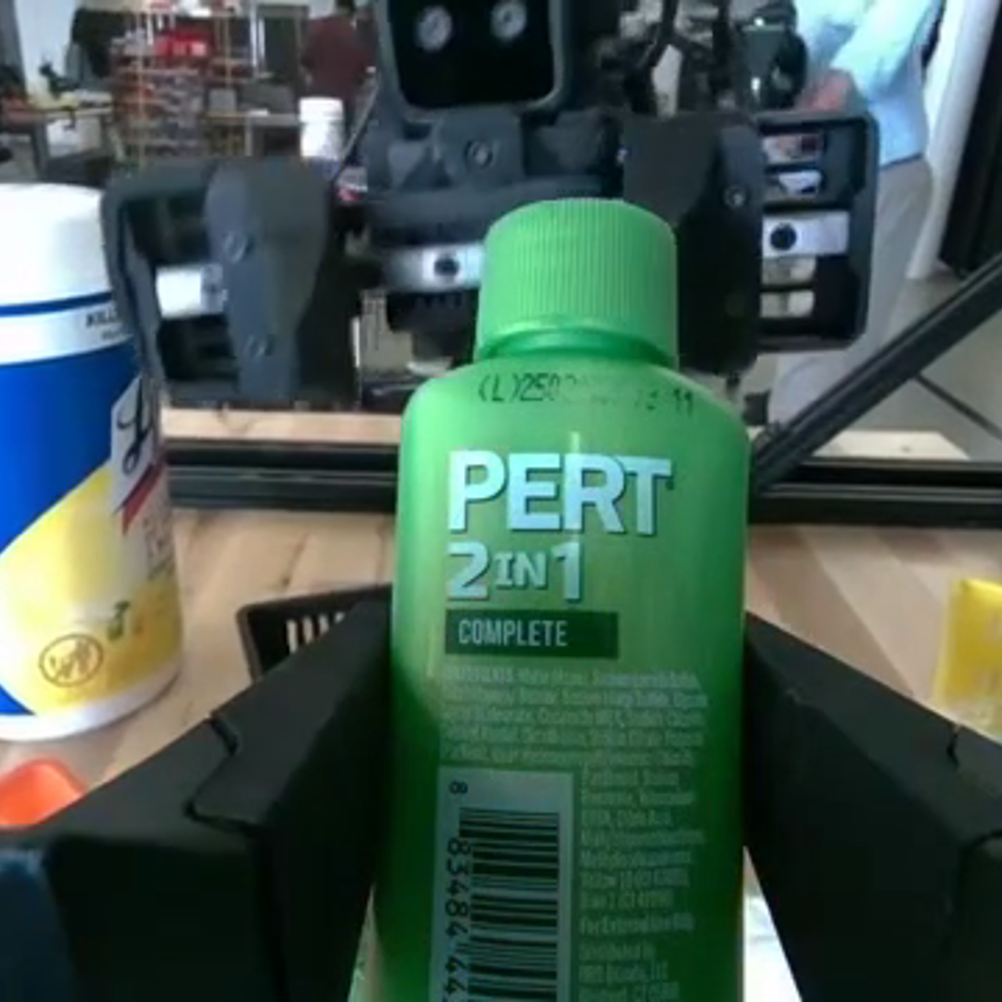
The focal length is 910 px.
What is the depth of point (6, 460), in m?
0.320
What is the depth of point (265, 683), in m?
0.083
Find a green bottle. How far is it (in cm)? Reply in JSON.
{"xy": [558, 894], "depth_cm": 8.2}
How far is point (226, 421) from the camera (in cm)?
70.4
